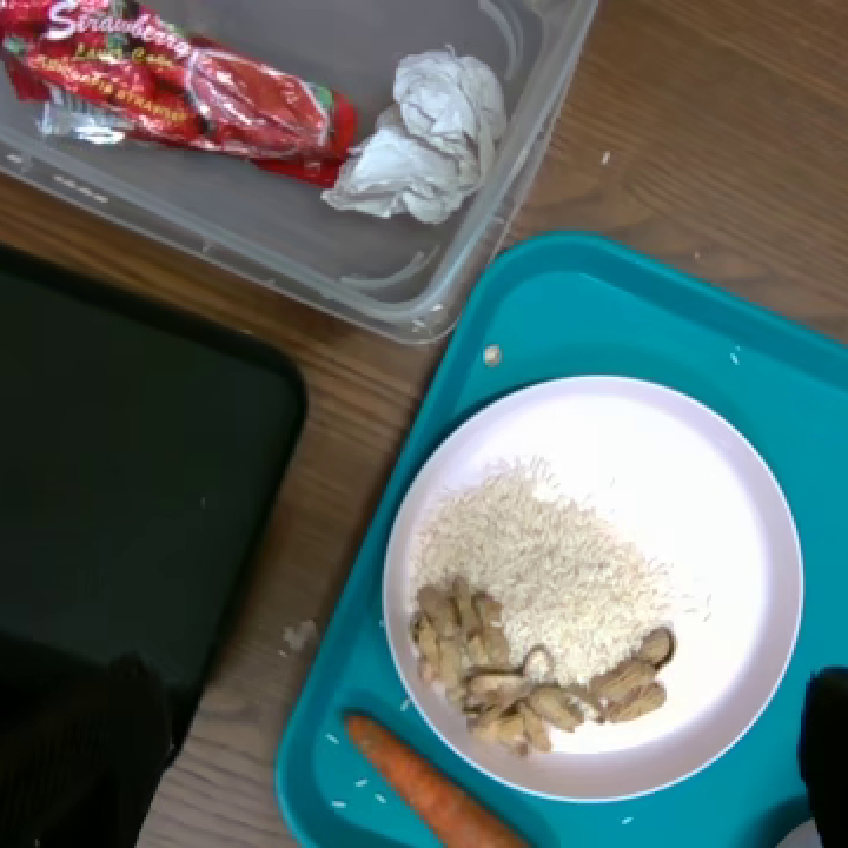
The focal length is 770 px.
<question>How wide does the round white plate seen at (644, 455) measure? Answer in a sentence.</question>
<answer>The round white plate seen at (644, 455) is approximately 18.6cm in width.</answer>
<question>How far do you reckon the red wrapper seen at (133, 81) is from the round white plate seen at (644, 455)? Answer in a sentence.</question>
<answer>From the red wrapper seen at (133, 81) to the round white plate seen at (644, 455) it is 26.6cm.</answer>
